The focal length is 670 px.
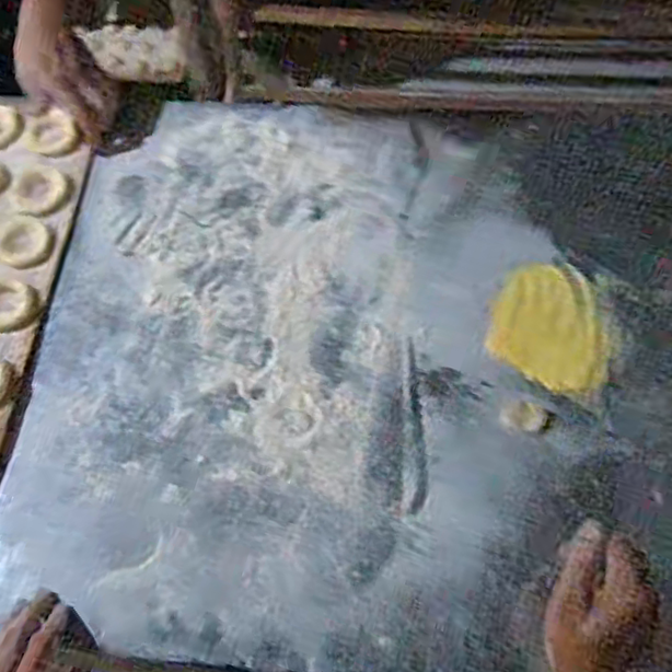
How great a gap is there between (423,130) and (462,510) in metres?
0.445

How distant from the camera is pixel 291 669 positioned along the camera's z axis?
1.761ft

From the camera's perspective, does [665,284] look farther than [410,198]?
No

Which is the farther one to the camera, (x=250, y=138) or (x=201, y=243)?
(x=250, y=138)

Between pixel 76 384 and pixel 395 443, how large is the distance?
0.314 metres

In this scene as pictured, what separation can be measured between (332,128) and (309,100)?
0.059 m

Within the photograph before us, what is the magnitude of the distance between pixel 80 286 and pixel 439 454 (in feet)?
1.324

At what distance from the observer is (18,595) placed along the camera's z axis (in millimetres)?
545

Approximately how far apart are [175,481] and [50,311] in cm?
22.9

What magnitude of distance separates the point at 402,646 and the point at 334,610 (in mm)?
60

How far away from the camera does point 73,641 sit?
1.687 feet

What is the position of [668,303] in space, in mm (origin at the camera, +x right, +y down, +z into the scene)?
(301, -29, 652)

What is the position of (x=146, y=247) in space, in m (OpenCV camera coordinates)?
(-0.209, -0.096, 0.721)

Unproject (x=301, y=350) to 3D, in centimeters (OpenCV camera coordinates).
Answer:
(-3.6, 1.5, 66.8)

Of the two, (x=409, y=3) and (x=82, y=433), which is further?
(x=409, y=3)

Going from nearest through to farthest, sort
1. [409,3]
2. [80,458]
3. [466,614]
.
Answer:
1. [466,614]
2. [80,458]
3. [409,3]

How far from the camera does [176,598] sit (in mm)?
550

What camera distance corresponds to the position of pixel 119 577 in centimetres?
56.1

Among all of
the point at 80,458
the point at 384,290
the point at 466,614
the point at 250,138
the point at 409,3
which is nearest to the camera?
the point at 466,614

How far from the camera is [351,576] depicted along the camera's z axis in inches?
22.54

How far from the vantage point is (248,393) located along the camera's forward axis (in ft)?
2.118

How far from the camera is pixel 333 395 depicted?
0.644 meters

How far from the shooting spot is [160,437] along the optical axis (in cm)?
62.6
